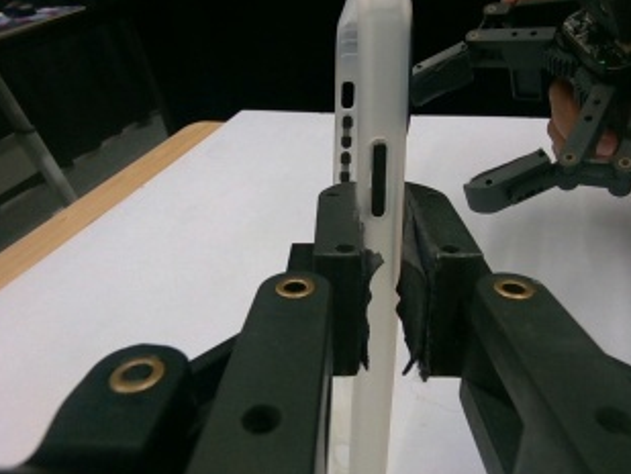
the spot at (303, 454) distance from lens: 4.7cm.
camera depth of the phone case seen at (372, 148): 9.1cm.
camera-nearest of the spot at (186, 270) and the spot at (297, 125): The spot at (186, 270).
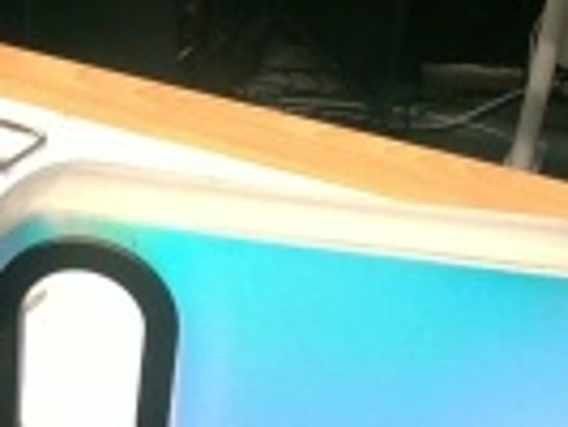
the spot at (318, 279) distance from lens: 8.4cm.
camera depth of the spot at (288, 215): 8.4cm.
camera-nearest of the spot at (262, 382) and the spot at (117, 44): The spot at (262, 382).
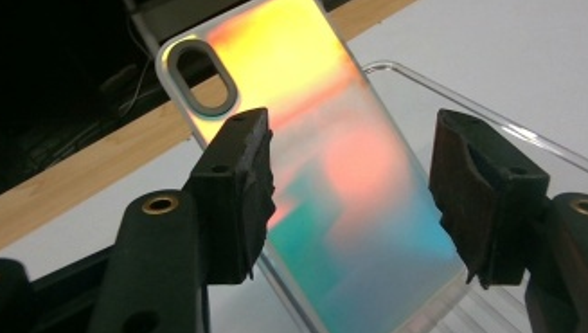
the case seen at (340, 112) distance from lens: 16.2cm.
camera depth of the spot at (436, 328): 16.1cm.
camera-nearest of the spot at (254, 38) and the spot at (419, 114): The spot at (254, 38).
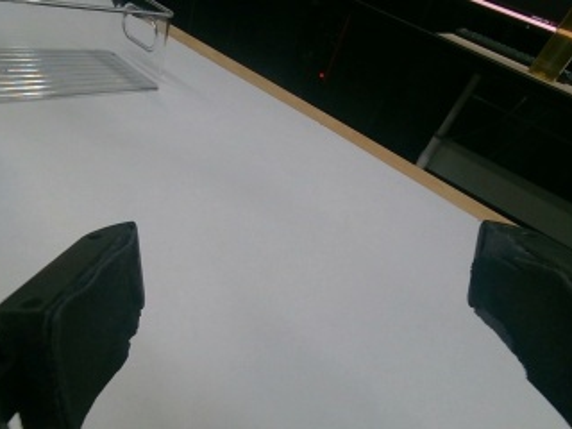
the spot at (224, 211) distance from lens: 26.7cm.
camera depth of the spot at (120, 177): 25.7cm.
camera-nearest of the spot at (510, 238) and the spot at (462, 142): The spot at (510, 238).
